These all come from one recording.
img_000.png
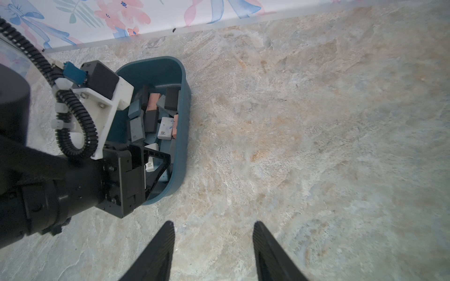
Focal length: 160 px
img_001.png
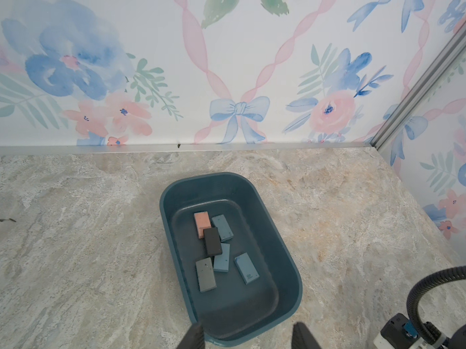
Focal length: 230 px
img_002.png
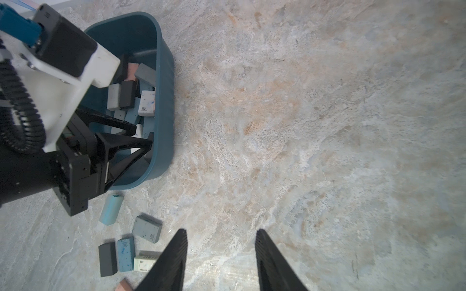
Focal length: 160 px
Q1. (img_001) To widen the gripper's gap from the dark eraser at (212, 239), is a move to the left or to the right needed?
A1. right

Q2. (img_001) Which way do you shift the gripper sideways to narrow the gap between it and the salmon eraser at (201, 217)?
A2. left

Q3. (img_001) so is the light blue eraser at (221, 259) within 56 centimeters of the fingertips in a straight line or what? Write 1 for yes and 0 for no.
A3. 1

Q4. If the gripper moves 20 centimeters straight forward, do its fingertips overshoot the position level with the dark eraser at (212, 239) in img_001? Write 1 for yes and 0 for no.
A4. 0

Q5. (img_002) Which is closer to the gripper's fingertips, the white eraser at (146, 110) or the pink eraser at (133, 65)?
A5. white eraser

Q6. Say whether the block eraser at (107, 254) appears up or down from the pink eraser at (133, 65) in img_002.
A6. down

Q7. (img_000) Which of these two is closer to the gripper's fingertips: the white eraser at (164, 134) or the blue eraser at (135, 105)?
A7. white eraser

